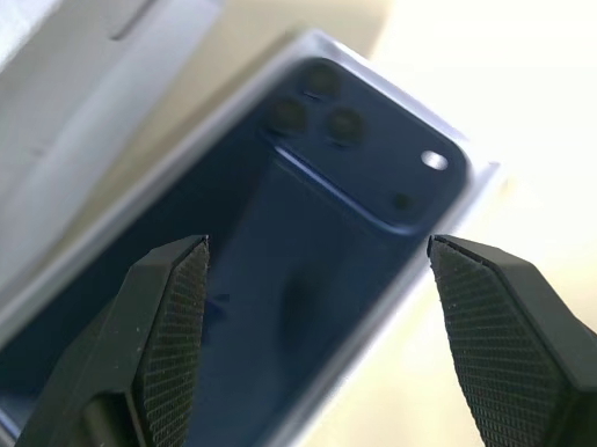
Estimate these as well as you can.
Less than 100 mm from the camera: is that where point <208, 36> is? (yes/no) no
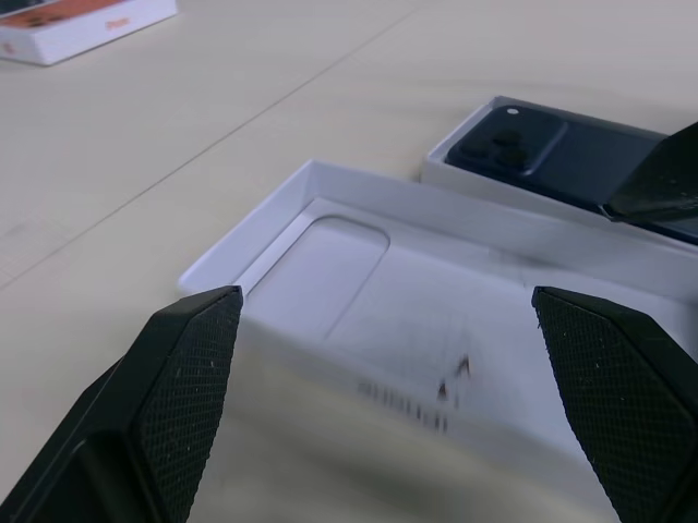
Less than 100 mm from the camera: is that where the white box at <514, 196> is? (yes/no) no
